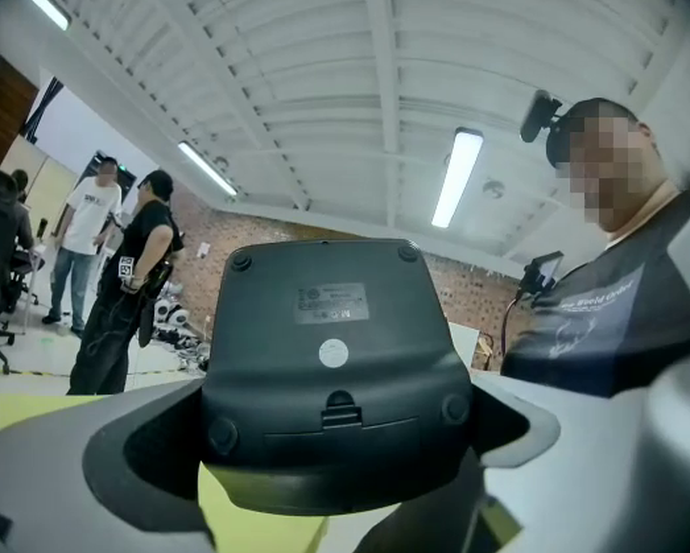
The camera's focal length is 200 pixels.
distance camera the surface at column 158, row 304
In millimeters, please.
I'd say 2609mm.

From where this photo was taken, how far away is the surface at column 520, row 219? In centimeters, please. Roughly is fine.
That's 187cm.

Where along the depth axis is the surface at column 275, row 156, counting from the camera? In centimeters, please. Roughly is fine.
About 227cm from the camera.

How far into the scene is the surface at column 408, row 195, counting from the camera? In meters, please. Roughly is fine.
The surface at column 408, row 195 sits about 2.32m away.

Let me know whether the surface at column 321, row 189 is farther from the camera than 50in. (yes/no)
Yes.

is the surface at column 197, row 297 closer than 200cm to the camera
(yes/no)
No.

